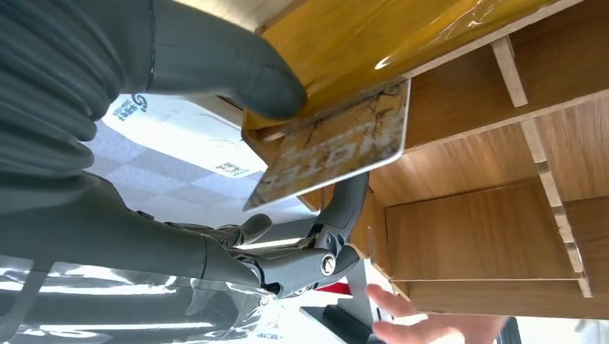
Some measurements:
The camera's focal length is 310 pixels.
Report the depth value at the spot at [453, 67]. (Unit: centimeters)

12 cm.

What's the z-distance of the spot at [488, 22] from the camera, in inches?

It's 3 in away.

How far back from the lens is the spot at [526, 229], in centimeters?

Around 17 cm.

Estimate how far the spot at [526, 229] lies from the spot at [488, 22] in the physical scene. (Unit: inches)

Just about 5 in.

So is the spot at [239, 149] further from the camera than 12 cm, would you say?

Yes

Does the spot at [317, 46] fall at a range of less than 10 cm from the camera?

No

